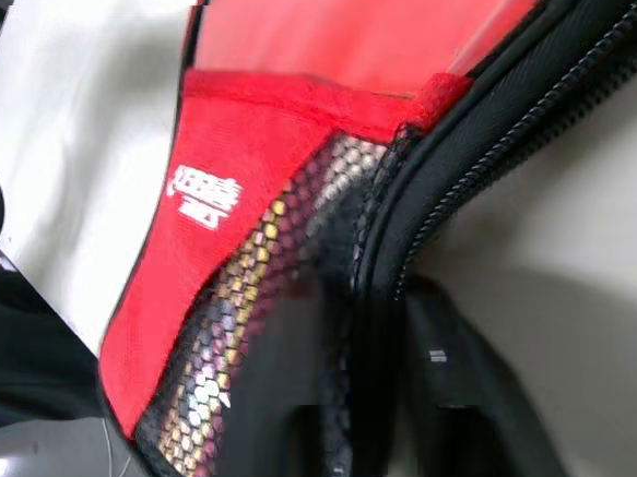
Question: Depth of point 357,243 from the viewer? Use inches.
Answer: Maybe 3.4in.

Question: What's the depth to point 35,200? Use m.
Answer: Around 0.326m.

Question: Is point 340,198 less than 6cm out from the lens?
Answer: Nope

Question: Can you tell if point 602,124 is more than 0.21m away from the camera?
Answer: Nope

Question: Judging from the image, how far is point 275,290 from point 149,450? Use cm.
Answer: I get 6.3cm.

